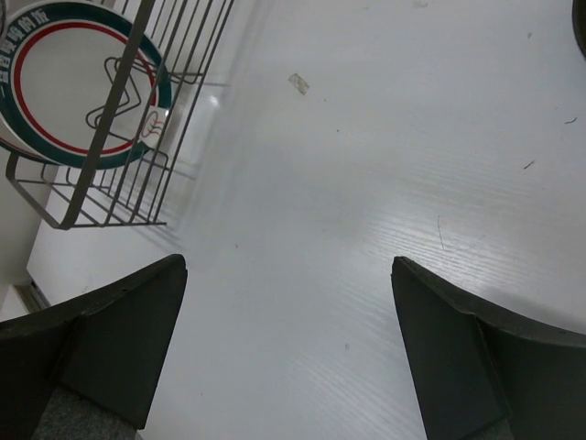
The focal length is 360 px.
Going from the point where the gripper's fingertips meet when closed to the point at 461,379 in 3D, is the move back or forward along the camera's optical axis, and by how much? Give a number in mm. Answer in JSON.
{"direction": "back", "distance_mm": 65}

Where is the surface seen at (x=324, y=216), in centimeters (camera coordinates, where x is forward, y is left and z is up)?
(28.1, -1.8, 0.0)

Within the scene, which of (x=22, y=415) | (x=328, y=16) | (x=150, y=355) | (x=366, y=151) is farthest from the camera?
(x=328, y=16)

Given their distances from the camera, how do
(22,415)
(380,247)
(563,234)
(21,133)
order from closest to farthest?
1. (22,415)
2. (563,234)
3. (380,247)
4. (21,133)

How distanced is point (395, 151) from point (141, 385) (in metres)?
0.21

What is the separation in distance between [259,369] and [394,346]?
4.69 inches

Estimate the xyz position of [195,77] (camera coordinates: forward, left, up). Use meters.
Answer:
(0.411, 0.121, 0.160)

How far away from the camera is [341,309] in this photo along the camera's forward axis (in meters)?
0.26

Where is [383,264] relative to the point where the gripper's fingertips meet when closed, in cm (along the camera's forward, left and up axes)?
(9.5, -6.2, -1.3)

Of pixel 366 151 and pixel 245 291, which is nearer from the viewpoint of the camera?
pixel 366 151

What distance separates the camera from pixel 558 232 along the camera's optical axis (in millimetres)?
188

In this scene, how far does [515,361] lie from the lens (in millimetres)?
63

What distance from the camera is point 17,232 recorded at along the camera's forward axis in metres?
0.67

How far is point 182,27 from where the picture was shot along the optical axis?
47.9 cm

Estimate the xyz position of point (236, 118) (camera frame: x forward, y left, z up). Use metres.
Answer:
(0.374, 0.067, 0.103)

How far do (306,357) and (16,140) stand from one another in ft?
1.32

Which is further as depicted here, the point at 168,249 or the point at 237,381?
the point at 168,249

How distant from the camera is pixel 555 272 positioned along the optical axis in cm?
18.5

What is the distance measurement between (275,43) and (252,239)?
19.9cm

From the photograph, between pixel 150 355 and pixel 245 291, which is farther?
pixel 245 291

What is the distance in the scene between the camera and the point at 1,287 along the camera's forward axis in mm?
679

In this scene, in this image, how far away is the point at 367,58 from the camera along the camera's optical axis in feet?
0.94

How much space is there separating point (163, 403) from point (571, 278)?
0.36 meters

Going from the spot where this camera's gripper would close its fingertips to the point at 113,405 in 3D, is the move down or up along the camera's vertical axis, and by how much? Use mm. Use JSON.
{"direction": "down", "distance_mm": 30}

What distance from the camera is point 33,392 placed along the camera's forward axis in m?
0.07

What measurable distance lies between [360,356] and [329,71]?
0.23 meters

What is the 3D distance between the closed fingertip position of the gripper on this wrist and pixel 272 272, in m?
0.16
